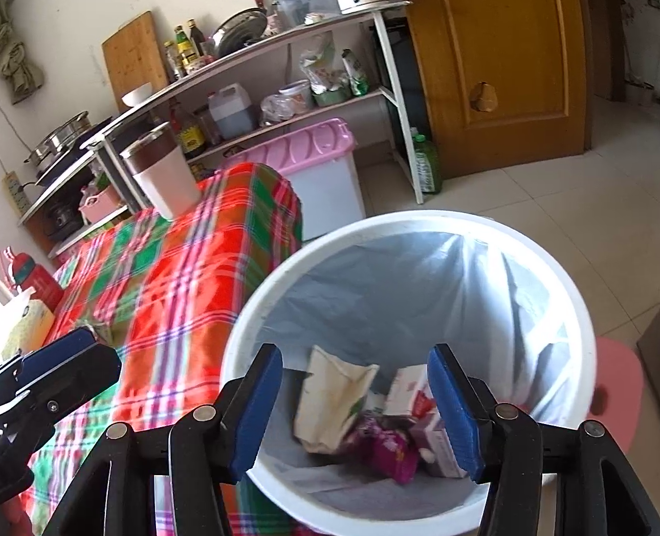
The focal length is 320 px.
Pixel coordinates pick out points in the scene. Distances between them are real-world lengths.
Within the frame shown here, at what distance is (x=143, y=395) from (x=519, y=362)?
30.8 centimetres

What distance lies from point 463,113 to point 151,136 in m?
1.05

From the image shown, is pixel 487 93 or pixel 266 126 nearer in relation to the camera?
pixel 487 93

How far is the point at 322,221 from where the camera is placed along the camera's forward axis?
1.08 m

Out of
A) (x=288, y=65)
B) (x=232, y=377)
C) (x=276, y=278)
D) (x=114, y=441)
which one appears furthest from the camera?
(x=288, y=65)

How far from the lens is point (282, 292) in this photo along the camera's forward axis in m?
0.25

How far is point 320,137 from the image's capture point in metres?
1.03

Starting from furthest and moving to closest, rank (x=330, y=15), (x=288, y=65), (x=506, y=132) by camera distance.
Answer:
(x=288, y=65) → (x=506, y=132) → (x=330, y=15)

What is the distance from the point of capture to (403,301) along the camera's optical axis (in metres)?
0.28

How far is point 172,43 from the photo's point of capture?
0.96 m

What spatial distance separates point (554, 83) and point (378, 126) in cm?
81.1

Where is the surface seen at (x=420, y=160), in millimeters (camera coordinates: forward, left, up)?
(1033, -313, 379)

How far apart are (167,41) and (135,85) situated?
0.24 metres

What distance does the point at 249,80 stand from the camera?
1.14 meters

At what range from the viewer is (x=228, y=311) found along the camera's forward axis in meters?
0.26

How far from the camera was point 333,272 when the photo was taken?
275 millimetres

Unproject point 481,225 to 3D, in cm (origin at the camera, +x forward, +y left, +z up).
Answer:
(22.3, -11.7, 3.4)

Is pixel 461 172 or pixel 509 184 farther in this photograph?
pixel 461 172

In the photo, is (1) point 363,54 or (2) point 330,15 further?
(1) point 363,54

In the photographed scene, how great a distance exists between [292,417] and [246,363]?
0.201 ft

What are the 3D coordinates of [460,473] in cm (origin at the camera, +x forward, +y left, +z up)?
(18.3, -9.5, -15.4)

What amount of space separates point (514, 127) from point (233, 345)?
1.28 m

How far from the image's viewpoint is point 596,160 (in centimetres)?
100.1
